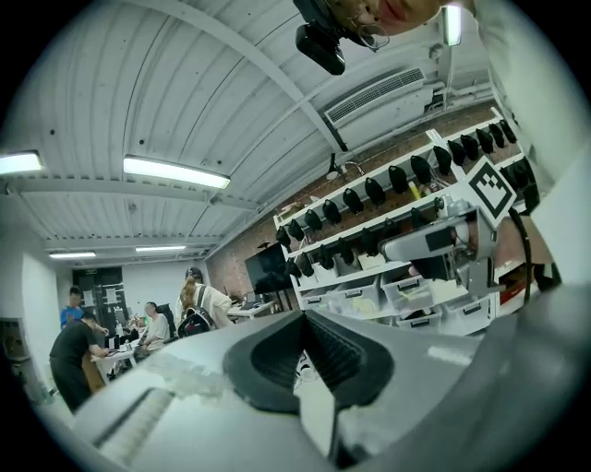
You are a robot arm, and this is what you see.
Input: Point (239, 313) closer than 4 m to the lens?
Output: yes
Input: What margin of depth does point (228, 254) have over point (246, 172)?
Output: 1.69 m
Input: Please verify whether the lens is less than 2 m from point (234, 244).
Output: no
Input: How far is point (313, 130) from me, looking through this camera?
Output: 1.53 m
Input: How far off is point (335, 232) from whoever took this picture?
Output: 1.97 m
Input: From this vantage point, how far off is point (367, 166)?
Output: 1.67 m
